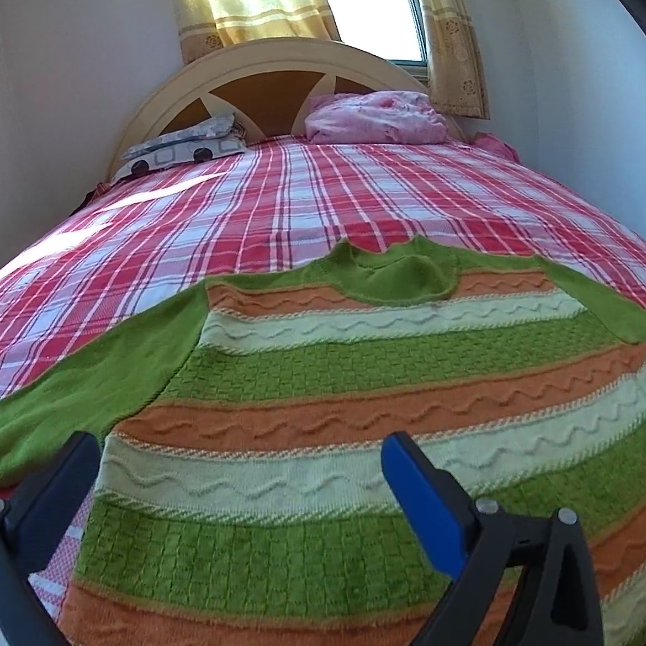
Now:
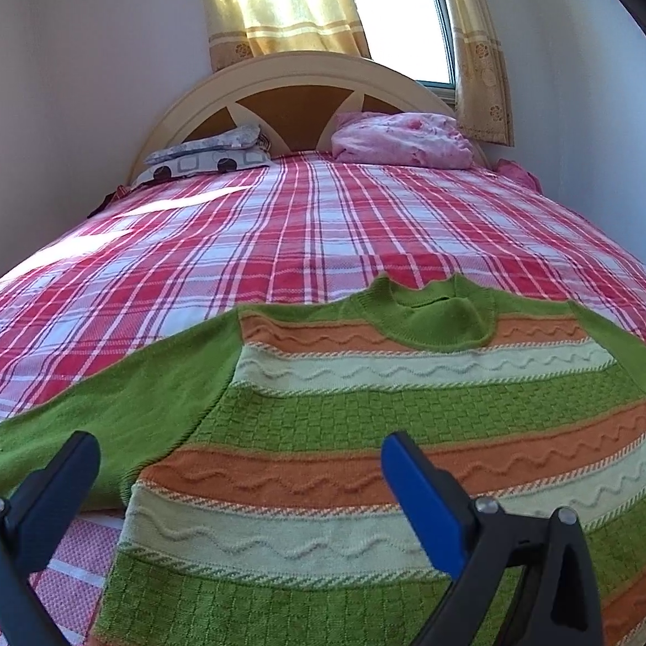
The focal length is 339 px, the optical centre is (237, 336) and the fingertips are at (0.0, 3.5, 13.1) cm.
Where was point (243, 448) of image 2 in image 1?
[207, 401]
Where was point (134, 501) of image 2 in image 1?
[107, 451]
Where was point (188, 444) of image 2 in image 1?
[158, 400]
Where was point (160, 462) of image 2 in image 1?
[132, 417]
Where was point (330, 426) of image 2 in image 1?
[289, 376]
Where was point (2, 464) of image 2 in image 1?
out of view
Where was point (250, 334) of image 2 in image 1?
[216, 302]
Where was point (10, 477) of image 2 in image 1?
[2, 446]
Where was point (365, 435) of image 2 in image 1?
[322, 382]
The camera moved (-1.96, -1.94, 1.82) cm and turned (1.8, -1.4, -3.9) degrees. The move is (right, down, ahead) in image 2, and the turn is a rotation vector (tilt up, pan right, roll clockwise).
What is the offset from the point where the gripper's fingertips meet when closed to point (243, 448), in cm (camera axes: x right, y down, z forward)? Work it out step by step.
Match in image 1: (207, 401)
Lens distortion: too large to triangulate
Depth by eye ≈ 18.6 cm
Right of the camera ≈ 0.3 cm
Down from the camera ≈ 6.4 cm
Offset = (right, down, depth) - fingertips = (0.3, 6.4, 18.6) - (0.0, 3.5, 13.1) = (0.3, 2.9, 5.5) cm
If I closed now, would that point be between the fingertips? no
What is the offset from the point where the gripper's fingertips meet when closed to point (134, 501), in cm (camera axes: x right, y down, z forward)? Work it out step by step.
Match in image 1: (107, 451)
Lens distortion: too large to triangulate
Depth by eye ≈ 15.2 cm
Right of the camera ≈ -5.2 cm
Down from the camera ≈ 8.4 cm
Offset = (right, down, depth) - fingertips = (-5.2, 8.4, 15.2) - (0.0, 3.5, 13.1) = (-5.2, 4.9, 2.1) cm
If I closed now, would that point be between the fingertips? no
